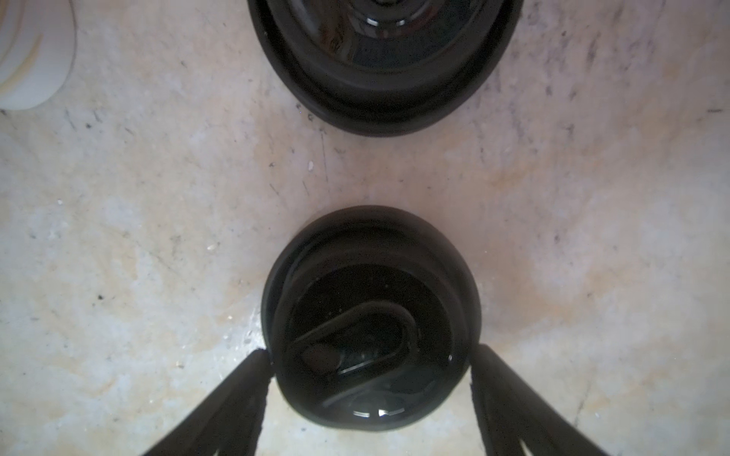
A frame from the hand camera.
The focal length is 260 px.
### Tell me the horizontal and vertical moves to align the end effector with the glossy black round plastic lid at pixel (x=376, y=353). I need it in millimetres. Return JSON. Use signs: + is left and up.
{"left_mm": -3, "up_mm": 5}

